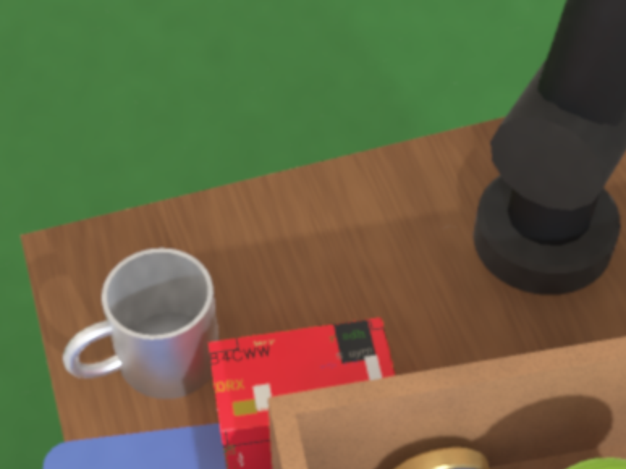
the mug located at x=154, y=308 observed depth ... 854mm.
the point at x=502, y=468 observed depth ... 785mm.
the point at x=623, y=181 observed depth ... 942mm.
